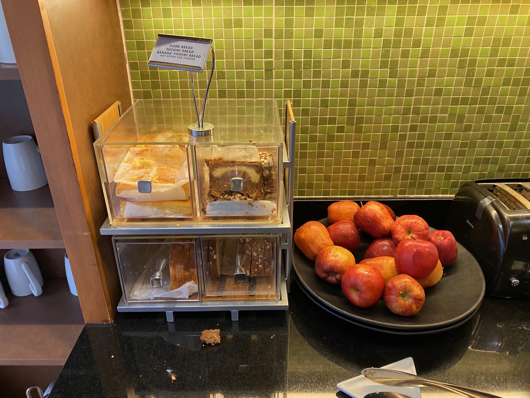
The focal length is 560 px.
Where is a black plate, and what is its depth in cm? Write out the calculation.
Pixel: (434, 309)
Edge pixels: (304, 288), (482, 299)
Span in the image = √((482 − 304)² + (299 − 288)²) = 178 px
True span ≈ 32.5 cm
Depth = focal length × true span ÷ span in the image = 560 × 32.5 ÷ 178 = 102.2 cm
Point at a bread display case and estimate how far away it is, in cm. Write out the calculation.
Pixel: (208, 211)
Edge pixels: (191, 102), (208, 309)
Span in the image = √((208 − 191)² + (309 − 102)²) = 208 px
True span ≈ 36.8 cm
Depth = focal length × true span ÷ span in the image = 560 × 36.8 ÷ 208 = 99.1 cm
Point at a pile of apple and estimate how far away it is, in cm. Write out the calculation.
Pixel: (383, 258)
Edge pixels: (294, 235), (450, 266)
Span in the image = √((450 − 294)² + (266 − 235)²) = 159 px
True span ≈ 29.8 cm
Depth = focal length × true span ÷ span in the image = 560 × 29.8 ÷ 159 = 105.0 cm
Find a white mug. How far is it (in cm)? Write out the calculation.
Pixel: (23, 272)
Edge pixels: (12, 249), (33, 295)
Span in the image = √((33 − 12)² + (295 − 249)²) = 51 px
True span ≈ 10.5 cm
Depth = focal length × true span ÷ span in the image = 560 × 10.5 ÷ 51 = 115.3 cm
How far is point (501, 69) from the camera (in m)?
1.16
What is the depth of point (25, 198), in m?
1.11
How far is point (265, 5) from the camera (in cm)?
110.8
